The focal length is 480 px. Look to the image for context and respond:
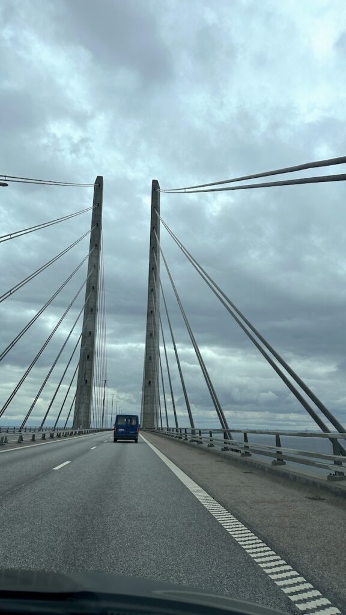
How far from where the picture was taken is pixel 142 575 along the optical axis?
372 centimetres

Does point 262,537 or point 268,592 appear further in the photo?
point 262,537

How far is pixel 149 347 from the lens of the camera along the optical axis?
51375 mm

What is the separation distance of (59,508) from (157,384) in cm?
4568

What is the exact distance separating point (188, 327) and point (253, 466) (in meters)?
13.1

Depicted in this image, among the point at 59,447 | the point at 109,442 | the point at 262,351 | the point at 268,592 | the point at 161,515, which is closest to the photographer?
the point at 268,592

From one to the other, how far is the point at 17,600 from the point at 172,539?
10.1 ft

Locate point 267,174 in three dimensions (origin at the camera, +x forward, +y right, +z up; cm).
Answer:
(1346, 265, 376)

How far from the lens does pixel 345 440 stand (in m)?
8.34

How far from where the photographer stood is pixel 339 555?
4.41 metres

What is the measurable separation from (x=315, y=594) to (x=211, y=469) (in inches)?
350

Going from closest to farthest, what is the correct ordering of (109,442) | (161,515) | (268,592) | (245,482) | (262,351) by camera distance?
1. (268,592)
2. (161,515)
3. (245,482)
4. (262,351)
5. (109,442)

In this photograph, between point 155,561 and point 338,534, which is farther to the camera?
point 338,534

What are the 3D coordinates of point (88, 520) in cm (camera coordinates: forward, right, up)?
(582, -103, -260)

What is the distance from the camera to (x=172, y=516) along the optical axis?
615 centimetres

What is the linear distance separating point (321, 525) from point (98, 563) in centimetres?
290

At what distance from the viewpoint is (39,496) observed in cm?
745

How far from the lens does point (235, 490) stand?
834cm

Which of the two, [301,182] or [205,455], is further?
[205,455]

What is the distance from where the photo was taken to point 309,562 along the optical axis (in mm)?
4176

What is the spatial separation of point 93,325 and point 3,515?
148 ft

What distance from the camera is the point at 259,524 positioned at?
565cm

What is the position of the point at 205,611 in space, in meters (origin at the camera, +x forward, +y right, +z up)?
(2.12, 0.15, -1.35)
